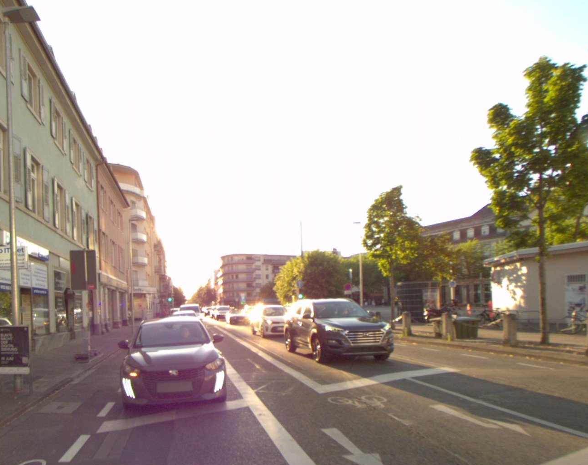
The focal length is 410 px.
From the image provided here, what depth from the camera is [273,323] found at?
738 inches

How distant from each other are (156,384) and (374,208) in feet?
60.1

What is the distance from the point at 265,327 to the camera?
18693 millimetres

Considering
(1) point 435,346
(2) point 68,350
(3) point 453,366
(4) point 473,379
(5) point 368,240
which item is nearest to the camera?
(4) point 473,379

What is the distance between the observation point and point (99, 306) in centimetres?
2265

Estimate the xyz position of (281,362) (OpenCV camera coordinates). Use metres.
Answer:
(-0.39, 3.67, 11.57)

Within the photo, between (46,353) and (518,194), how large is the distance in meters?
16.1

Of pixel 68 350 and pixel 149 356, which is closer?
pixel 149 356

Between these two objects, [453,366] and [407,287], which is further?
[407,287]

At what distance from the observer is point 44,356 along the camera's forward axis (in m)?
12.5

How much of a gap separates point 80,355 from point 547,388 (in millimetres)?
12971

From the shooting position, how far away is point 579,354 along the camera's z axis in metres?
12.6

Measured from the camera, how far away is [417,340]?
1782 centimetres

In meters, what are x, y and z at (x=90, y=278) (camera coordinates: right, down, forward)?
(-6.28, 1.32, 11.75)

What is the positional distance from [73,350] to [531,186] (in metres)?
16.1

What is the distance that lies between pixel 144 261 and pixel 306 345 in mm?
45172

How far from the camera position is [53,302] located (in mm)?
14471

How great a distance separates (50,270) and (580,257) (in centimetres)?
2488

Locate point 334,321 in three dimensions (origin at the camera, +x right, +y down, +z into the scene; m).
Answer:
(1.01, 2.43, 11.57)

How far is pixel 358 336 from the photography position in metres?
10.6

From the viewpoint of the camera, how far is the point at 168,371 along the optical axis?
5583mm

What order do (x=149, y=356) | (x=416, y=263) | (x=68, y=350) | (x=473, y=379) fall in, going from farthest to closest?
1. (x=416, y=263)
2. (x=68, y=350)
3. (x=473, y=379)
4. (x=149, y=356)
